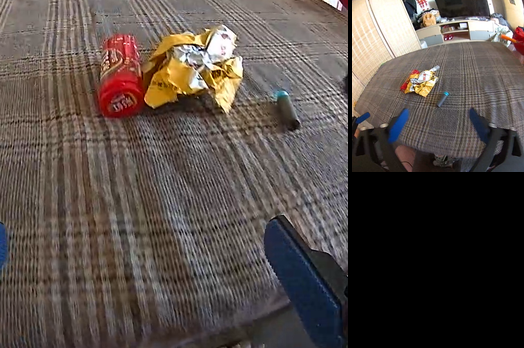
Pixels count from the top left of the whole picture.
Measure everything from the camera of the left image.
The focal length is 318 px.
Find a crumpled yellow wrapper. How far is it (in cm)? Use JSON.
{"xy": [194, 70], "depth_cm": 22.6}
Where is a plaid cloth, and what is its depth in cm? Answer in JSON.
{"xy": [35, 160], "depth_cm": 20.7}
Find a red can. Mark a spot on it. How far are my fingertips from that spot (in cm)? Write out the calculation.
Where the fingertips would meet: pixel (137, 214), depth ≈ 13.1 cm
Red can: pixel (119, 82), depth ≈ 23.3 cm
Ahead = object depth − fingertip depth = 23.3 − 13.1 = 10.2 cm
Right of the fingertips ≈ -1.3 cm
Down from the fingertips ≈ -7.1 cm
Total distance = √(ahead² + right² + down²) = √(10.2² + (-1.3)² + (-7.1)²) = 12.5 cm
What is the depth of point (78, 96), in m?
0.264
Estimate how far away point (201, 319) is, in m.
0.135
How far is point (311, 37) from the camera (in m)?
0.383
